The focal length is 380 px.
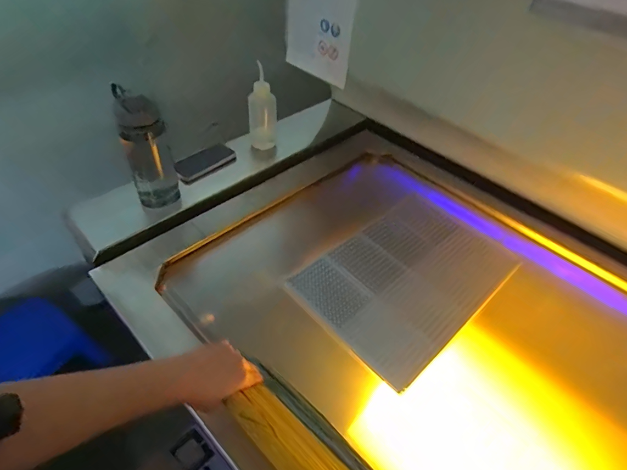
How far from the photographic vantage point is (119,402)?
42.1 centimetres

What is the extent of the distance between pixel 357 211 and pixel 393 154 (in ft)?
0.62

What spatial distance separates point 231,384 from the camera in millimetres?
499

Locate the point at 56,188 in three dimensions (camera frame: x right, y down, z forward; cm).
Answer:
(-70.5, -12.7, 103.3)

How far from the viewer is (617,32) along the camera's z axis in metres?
0.58

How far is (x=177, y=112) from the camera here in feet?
4.37

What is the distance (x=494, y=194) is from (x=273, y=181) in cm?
59.3

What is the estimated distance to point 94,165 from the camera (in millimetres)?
1053

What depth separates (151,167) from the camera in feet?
2.59

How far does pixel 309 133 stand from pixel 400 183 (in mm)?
360

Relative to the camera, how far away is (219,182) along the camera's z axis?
3.051 ft

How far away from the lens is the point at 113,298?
27.64 inches

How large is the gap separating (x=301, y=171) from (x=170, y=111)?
2.081 feet

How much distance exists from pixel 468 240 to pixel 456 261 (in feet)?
0.22

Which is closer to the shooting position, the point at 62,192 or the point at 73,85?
the point at 73,85

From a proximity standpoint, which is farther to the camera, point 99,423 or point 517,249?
point 517,249

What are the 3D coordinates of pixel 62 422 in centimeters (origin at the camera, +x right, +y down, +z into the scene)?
(-25.6, 19.2, 38.5)

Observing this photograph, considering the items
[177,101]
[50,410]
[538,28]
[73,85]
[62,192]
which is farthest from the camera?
[177,101]

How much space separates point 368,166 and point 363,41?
0.32 meters

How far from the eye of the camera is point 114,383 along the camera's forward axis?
42.2 centimetres

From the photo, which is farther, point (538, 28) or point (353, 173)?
point (353, 173)

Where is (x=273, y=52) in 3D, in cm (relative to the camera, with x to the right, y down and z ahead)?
(-13.8, -63.3, 130.5)

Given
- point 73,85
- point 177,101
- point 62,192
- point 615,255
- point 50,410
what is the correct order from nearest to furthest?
point 50,410 < point 73,85 < point 615,255 < point 62,192 < point 177,101
